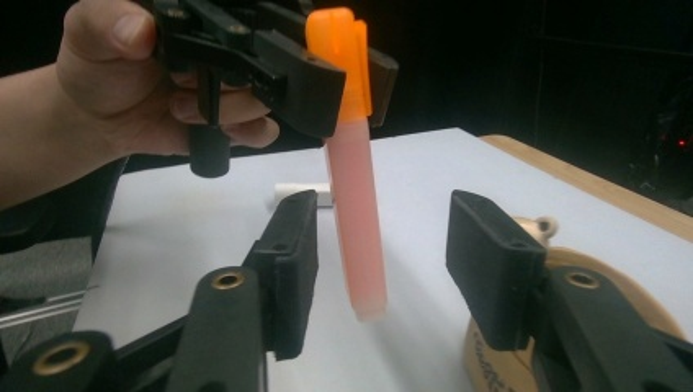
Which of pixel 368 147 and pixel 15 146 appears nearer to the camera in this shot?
pixel 368 147

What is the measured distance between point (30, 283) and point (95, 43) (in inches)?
51.61

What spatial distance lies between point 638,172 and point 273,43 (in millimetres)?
2052

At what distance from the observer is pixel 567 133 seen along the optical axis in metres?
1.297

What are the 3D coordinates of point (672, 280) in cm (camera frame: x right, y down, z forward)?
(26.2, 6.8, 28.4)

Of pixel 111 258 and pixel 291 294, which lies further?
pixel 111 258

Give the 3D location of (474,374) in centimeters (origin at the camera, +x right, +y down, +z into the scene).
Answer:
(6.9, 9.6, 19.0)

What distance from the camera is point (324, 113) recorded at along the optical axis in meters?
0.114

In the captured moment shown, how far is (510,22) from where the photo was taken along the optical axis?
1297 millimetres

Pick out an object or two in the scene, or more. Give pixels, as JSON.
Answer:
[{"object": "small white cylinder", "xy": [322, 195]}]

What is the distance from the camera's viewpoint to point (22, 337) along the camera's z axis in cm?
92.1

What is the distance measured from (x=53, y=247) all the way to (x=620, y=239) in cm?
157.9

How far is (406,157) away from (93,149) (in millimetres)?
361

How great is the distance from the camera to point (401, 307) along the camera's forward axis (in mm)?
255

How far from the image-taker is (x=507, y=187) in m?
0.424

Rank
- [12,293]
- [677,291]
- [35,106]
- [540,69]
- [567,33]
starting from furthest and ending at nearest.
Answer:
[540,69]
[567,33]
[12,293]
[677,291]
[35,106]

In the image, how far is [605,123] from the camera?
1.276 m

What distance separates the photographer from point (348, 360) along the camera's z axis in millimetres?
217
